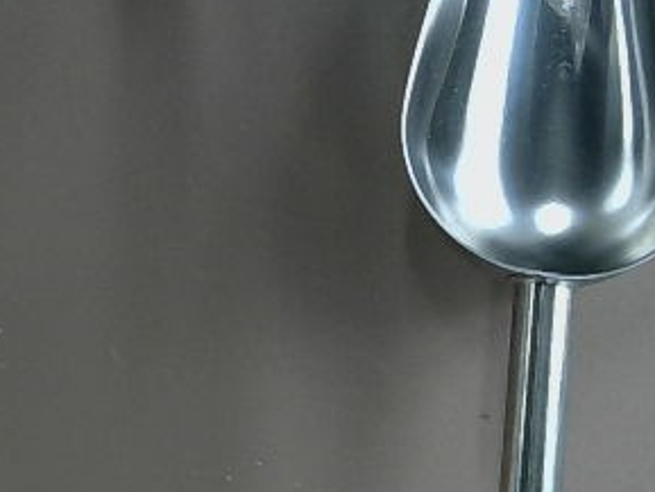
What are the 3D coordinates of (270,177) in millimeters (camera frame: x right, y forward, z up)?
(-20, 366, 24)

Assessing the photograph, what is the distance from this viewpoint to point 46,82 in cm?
37.2

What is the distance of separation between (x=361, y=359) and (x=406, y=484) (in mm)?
45

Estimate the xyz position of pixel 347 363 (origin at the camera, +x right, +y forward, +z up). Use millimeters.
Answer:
(7, 359, -41)

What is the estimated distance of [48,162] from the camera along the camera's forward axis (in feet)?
1.213

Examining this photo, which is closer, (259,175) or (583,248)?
(583,248)

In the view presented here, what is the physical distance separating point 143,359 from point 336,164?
0.311ft

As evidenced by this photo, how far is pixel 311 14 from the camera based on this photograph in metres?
0.371

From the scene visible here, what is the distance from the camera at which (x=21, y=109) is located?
0.372 meters

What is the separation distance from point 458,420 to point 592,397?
4.6cm

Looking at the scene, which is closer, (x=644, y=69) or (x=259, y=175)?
(x=644, y=69)

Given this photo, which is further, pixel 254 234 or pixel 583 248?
pixel 254 234

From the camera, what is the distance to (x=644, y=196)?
0.324 metres

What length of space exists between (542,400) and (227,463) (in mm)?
114

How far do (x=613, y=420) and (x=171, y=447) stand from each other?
0.152 metres

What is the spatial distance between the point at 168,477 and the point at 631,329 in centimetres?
16.7

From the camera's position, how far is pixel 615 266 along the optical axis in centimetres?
31.5

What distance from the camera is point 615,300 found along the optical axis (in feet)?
1.170

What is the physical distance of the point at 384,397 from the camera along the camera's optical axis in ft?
1.174

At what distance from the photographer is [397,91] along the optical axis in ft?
1.204

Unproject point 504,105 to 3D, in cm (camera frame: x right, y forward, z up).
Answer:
(5.7, 34.0, 4.5)
